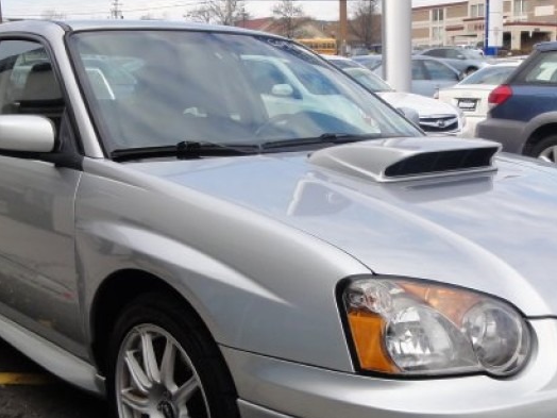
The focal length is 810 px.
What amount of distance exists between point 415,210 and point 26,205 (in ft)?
5.27

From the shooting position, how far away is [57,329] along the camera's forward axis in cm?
315

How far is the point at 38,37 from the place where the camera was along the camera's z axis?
3.47m

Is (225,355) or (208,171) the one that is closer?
(225,355)

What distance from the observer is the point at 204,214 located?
2.42 m

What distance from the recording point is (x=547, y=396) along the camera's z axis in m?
1.96

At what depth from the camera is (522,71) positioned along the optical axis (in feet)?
27.5

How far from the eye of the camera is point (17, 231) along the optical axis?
3.29 meters

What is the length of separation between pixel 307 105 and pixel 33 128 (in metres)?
1.19

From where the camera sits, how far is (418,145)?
3011 millimetres

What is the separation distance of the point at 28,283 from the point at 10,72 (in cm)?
101

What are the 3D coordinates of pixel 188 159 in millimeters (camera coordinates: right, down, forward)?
(-320, -177, 2926)

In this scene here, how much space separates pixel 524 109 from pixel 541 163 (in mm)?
5011

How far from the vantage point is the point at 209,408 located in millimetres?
2312

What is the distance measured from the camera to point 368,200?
247cm

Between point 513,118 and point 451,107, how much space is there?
3.49 ft

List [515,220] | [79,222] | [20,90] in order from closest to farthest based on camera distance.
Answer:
1. [515,220]
2. [79,222]
3. [20,90]

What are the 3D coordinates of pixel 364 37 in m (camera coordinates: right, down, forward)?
(8.19, -16.26, 78.07)

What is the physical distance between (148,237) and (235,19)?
2408 inches

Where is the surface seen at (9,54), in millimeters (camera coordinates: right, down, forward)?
(-1218, -694, 3753)

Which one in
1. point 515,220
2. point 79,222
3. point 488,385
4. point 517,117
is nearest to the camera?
point 488,385

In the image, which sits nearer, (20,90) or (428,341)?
(428,341)

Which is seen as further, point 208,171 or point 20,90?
point 20,90
